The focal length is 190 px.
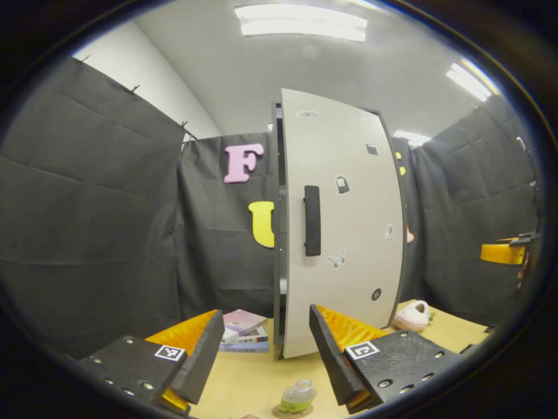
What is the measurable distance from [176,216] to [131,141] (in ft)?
2.242

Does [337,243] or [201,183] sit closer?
[337,243]

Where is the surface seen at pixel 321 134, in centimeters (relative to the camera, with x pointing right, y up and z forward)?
(13.1, 25.5, 50.7)

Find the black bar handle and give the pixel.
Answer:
(312, 220)

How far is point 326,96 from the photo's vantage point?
2.357 metres

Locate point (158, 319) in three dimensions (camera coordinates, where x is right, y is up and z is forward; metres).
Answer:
(-0.712, -0.768, 0.757)

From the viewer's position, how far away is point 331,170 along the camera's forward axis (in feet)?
1.608

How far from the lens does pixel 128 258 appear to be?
716mm

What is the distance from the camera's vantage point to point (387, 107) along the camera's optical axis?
213.2 cm

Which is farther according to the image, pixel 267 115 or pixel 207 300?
pixel 267 115

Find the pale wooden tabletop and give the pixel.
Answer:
[245, 380]

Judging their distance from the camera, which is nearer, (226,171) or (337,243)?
(337,243)

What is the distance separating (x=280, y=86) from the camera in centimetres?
227.5

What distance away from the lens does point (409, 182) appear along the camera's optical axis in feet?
3.942

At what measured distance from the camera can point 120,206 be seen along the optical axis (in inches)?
28.40

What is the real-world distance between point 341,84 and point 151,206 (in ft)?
9.473

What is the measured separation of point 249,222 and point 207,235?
0.980ft

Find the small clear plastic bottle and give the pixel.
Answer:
(297, 397)

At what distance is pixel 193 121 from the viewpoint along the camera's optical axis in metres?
2.289

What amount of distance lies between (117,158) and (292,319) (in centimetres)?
116.1
